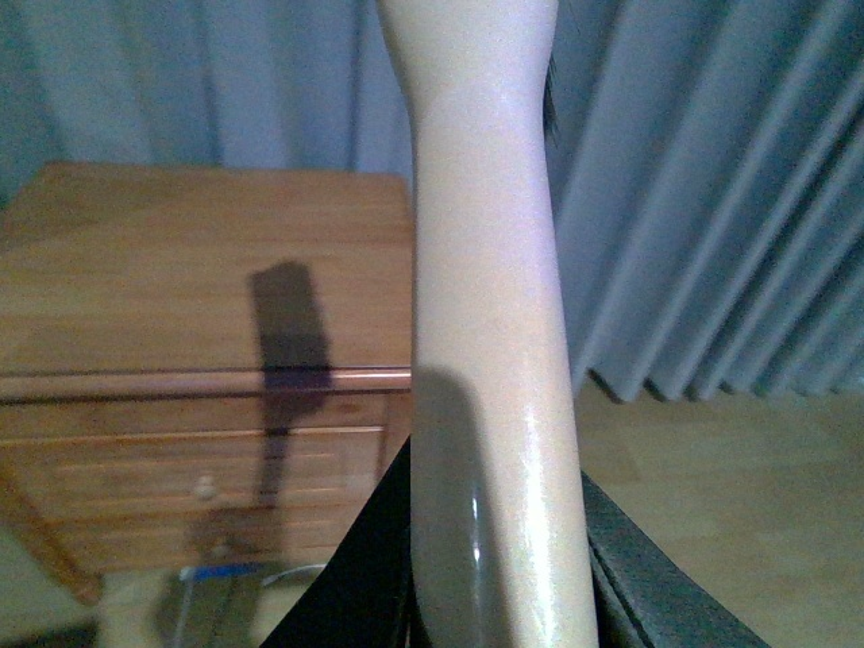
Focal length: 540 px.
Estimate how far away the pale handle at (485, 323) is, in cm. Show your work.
Physical size ≈ 2.3 cm
Opposite edges: (415, 328), (563, 319)
Size in the image = √((563 - 415)² + (328 - 319)²) = 148 px
Depth = focal length · physical size / size in the image = 540 · 2.3 / 148 = 8.4 cm
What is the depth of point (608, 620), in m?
0.07
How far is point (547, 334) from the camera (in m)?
0.08
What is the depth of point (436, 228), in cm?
8.4
